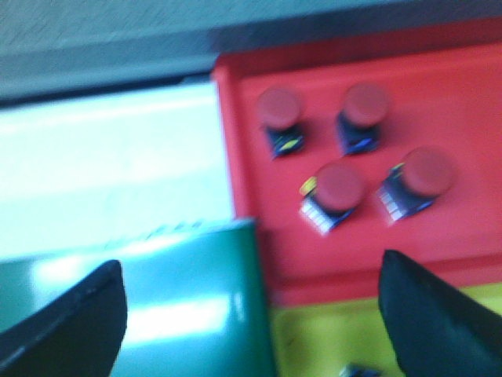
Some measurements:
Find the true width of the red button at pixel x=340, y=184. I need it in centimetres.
I'd say 3.4 centimetres.
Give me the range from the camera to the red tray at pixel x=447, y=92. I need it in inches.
Its depth is about 15.2 inches.
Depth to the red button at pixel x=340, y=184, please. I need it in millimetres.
The depth is 284 millimetres.
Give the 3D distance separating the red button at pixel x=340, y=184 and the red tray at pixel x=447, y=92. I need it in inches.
It's about 7.3 inches.
